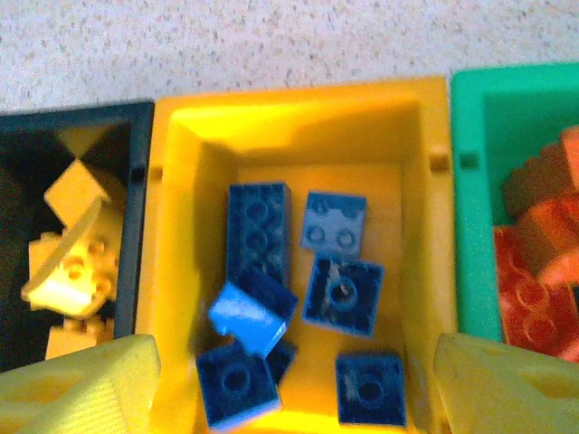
Operator: If the gripper were directly over the orange lego at (539, 316) but should be over the blue lego at (368, 379), which way should it shift to correct the error, right or left?
A: left
B: right
Robot: A
Operator: Suppose the orange lego at (539, 316) stays put and the blue lego at (368, 379) is blown toward it. Would the blue lego at (368, 379) drift to the right in the photo?
A: no
B: yes
Robot: B
